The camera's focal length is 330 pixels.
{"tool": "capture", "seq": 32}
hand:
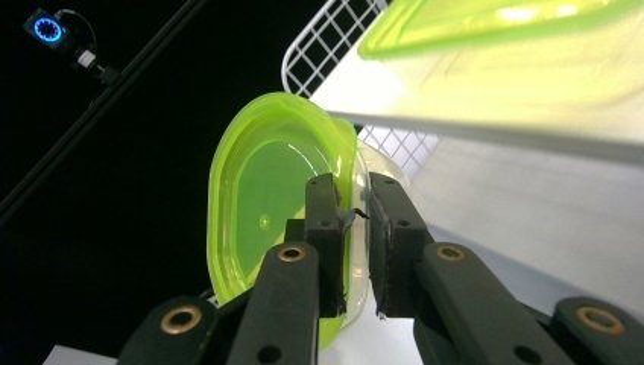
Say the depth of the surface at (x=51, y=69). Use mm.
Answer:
904 millimetres.
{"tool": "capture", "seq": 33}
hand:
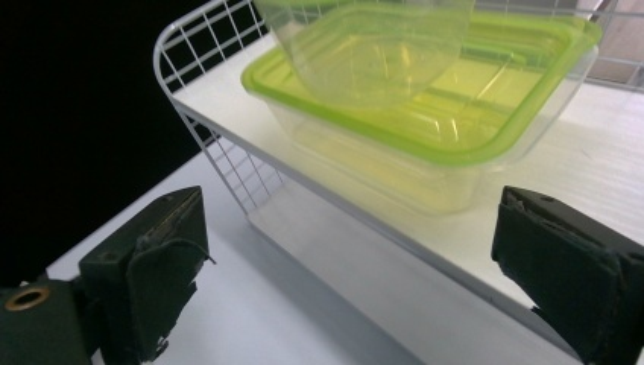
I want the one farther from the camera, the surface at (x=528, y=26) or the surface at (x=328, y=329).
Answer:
The surface at (x=328, y=329).
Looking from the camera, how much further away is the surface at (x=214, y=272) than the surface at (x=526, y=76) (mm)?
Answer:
253 millimetres.
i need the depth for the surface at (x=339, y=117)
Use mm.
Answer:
145 millimetres.
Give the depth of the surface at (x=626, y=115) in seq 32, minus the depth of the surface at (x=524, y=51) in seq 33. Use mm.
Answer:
-37 millimetres.
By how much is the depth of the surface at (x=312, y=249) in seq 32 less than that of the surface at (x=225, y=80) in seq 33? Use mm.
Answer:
227 millimetres.
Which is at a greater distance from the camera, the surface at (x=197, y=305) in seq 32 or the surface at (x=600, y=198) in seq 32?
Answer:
The surface at (x=600, y=198) in seq 32.
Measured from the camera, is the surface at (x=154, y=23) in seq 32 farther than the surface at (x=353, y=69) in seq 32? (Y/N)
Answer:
Y.
